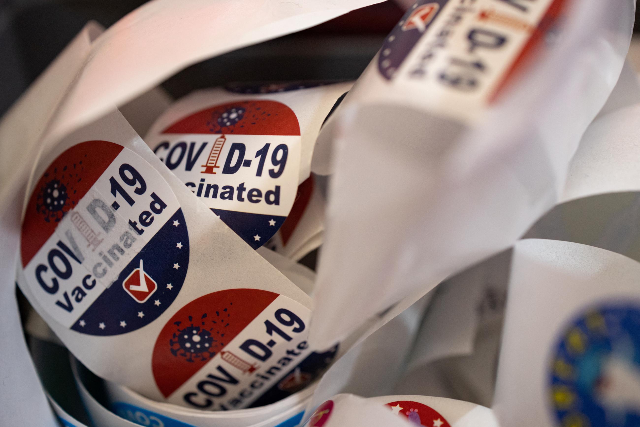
1. Depth reading at the patriotic red white and blue sticker near <103, 241> (inches)? Answer in JSON.
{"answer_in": 6.9}
2. How far off is pixel <359, 252> from whoever took this picture (inches)? Answer in JSON.
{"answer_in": 5.4}
3. Where along the depth axis is pixel <377, 270>, counting from the camera (inches)? Answer in JSON.
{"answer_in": 5.4}
4. Measure how far the patriotic red white and blue sticker near <103, 241> and pixel <487, 117> are from each other. Give it in inches. Answer in JSON.
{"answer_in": 4.0}
5. Depth of pixel <48, 188> from the viewer (inches)? Answer in JSON.
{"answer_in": 7.1}
6. Find the depth of pixel <487, 117>. Give it in inches. Answer in JSON.
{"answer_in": 4.9}
7. What's the distance between pixel <48, 188> and pixel <377, 270> (inches)? Answer in JSON.
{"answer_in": 3.8}
